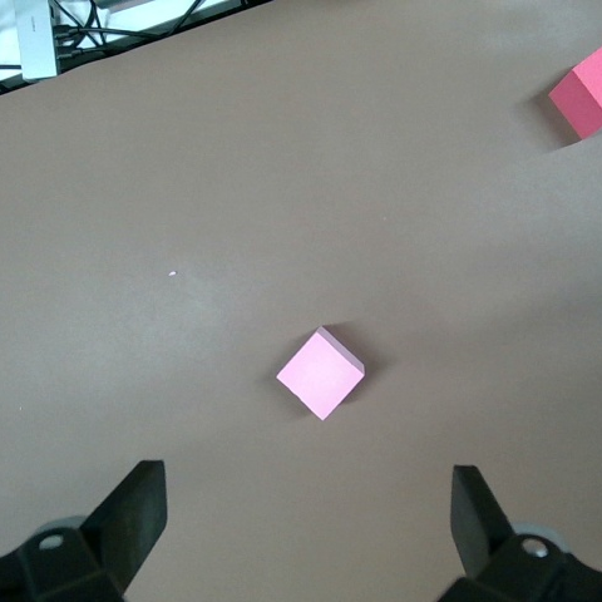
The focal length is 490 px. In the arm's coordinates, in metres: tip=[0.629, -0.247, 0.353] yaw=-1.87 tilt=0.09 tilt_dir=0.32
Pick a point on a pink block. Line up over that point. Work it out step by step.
Pink block: pixel (324, 370)
Going straight down, the gripper lands at: (346, 367)
Gap right in the picture ~ -0.022 m
Gap up in the picture ~ -0.004 m
Picture right, in the arm's axes = (cos(yaw), sin(yaw)) = (cos(-1.87), sin(-1.87)) = (-0.295, -0.956)
Picture up, in the arm's axes = (-sin(yaw), cos(yaw)) = (0.956, -0.295)
Move = gap right * picture right + gap up * picture up = -0.022 * (-0.295, -0.956) + (-0.004) * (0.956, -0.295) = (0.003, 0.022) m
Goal = tip + move = (0.629, -0.247) + (0.003, 0.022) = (0.632, -0.225) m
Length of the move = sqrt(0.003**2 + 0.022**2) = 0.022 m
Lined up already (within 0.02 m)? 0.022 >= 0.02, so no
